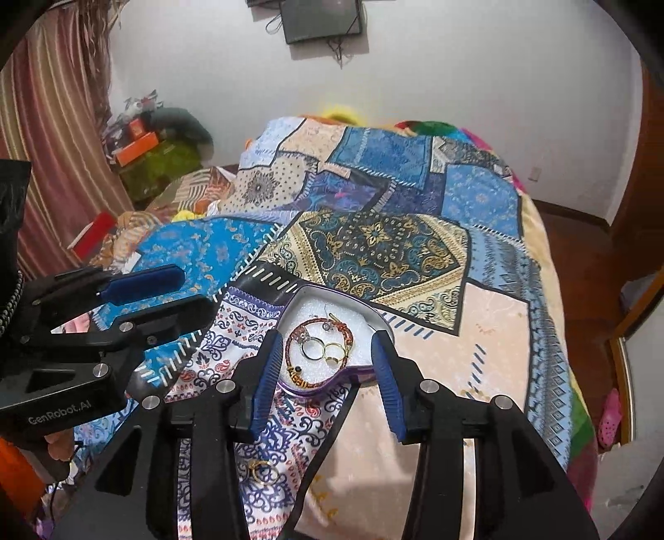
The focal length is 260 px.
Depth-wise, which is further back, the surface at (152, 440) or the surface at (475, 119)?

The surface at (475, 119).

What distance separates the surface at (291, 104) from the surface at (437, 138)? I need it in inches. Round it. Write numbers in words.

Forty inches.

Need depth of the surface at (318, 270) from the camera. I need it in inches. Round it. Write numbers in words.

Eleven inches.

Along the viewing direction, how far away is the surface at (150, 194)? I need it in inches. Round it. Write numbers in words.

Fifty-three inches.

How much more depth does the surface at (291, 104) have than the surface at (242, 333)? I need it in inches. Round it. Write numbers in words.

Thirty-eight inches.

